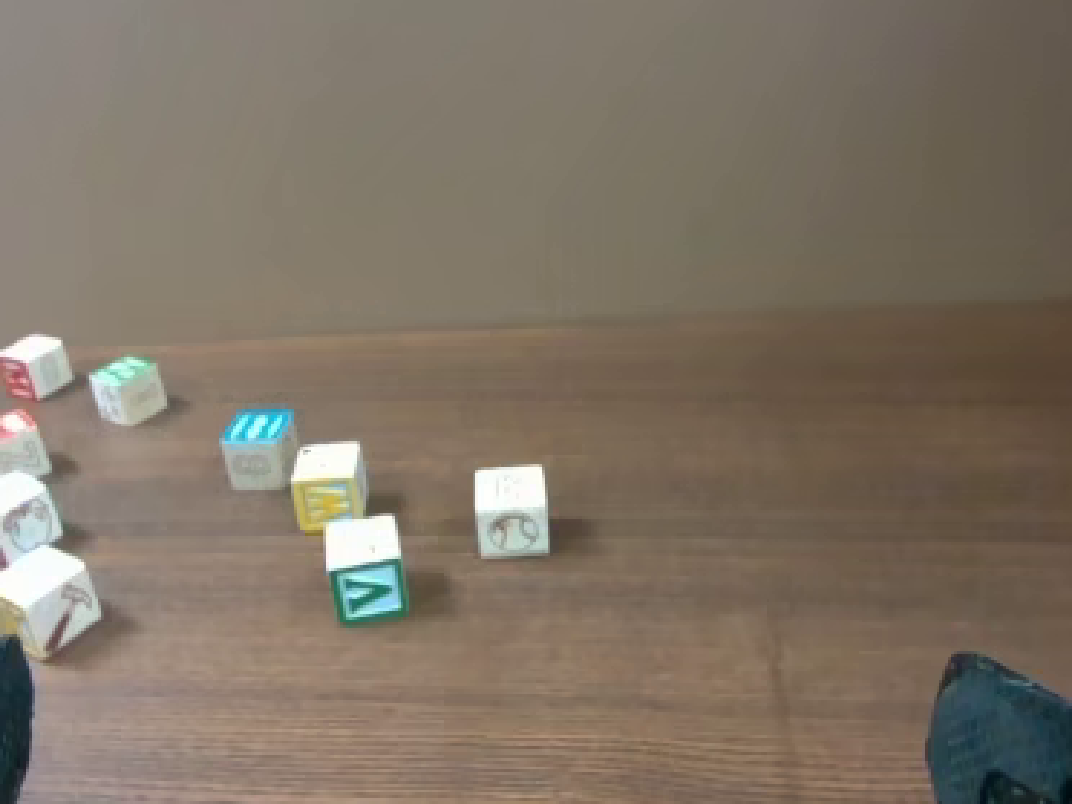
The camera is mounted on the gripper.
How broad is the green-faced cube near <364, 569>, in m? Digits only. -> 0.028
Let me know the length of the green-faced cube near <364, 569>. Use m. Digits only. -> 0.041
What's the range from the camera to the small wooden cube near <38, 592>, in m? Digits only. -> 0.368
